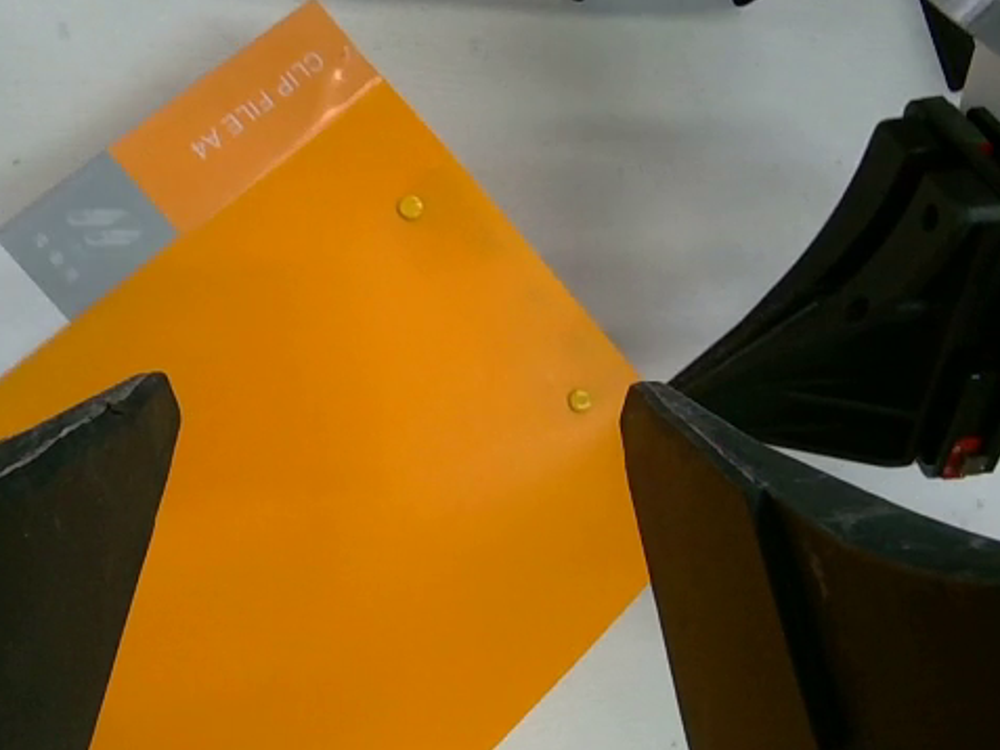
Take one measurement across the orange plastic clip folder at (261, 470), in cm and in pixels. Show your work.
Real size: about 18.7 cm
Opposite edges: (112, 293), (493, 744)
Size in the image = sqrt((493 - 112)^2 + (744 - 293)^2) = 590 px
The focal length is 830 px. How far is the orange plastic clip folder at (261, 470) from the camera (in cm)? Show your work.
Distance from the camera = focal length * real size / size in the image = 830 * 18.7 / 590 = 26.3 cm
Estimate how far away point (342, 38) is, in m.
0.268
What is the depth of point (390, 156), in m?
0.269
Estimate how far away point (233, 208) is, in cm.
25.3
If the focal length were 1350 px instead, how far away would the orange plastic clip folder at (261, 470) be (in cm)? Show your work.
Distance from the camera = focal length * real size / size in the image = 1350 * 18.7 / 590 = 42.8 cm
